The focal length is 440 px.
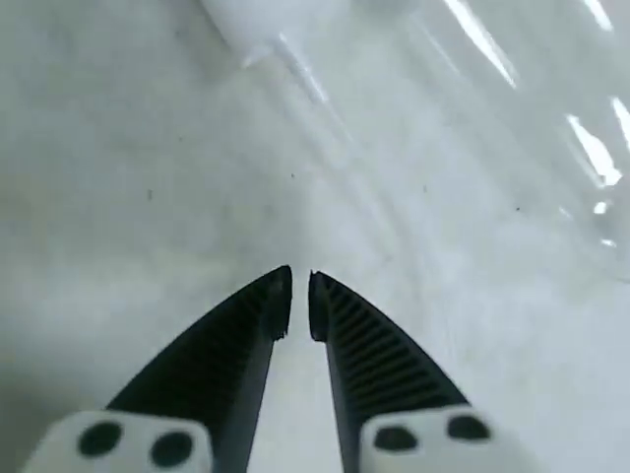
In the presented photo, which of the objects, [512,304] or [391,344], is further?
[512,304]

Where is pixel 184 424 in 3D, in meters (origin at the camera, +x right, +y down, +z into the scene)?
(-0.023, 0.031, 0.075)

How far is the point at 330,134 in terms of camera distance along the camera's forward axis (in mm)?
137

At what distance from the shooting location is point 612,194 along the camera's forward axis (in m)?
0.158

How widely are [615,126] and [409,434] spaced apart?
133 millimetres

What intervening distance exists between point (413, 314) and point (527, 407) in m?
0.073

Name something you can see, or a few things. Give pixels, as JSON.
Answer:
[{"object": "clear bottle", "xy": [523, 138]}]

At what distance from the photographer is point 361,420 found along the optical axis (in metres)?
0.083

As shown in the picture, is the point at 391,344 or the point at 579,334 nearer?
the point at 391,344

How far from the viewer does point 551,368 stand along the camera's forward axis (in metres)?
0.182

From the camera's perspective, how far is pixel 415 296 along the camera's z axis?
159mm

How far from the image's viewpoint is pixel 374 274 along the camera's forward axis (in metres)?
0.151

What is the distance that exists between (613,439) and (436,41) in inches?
7.69

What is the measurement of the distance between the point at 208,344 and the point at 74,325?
0.065 metres

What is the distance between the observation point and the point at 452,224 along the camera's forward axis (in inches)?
6.03

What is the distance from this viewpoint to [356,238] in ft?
0.480

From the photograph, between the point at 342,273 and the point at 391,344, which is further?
the point at 342,273

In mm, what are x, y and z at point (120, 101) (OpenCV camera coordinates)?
(-58, -38, 126)
